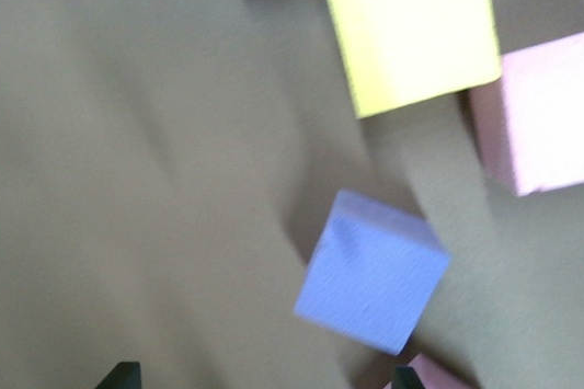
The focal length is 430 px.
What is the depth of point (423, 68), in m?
0.175
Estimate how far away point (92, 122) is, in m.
0.267
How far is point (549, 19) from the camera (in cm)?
21.7
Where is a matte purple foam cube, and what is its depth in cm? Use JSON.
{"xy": [379, 261], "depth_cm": 20.5}
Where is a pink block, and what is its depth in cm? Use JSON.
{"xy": [559, 123], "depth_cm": 17.7}
